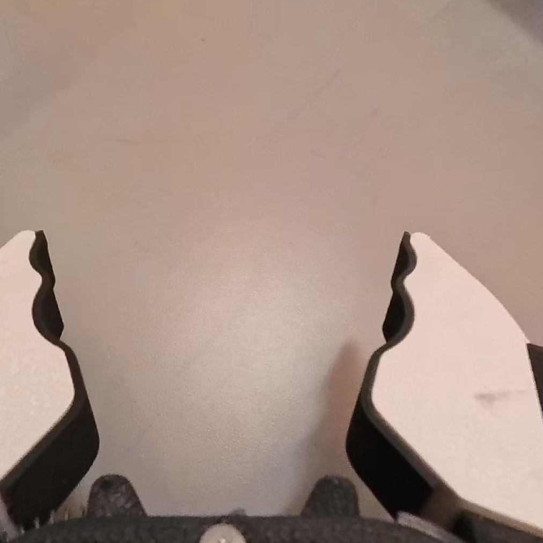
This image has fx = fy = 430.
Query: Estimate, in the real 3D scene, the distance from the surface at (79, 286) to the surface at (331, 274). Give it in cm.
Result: Roughly 11.0 centimeters in a straight line.
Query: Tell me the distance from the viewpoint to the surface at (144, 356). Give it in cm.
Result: The depth is 16.8 centimeters.
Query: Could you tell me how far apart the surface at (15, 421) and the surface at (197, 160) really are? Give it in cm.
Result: Around 17.2 centimeters.
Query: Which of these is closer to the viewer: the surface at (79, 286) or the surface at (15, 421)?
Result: Looks like the surface at (15, 421).
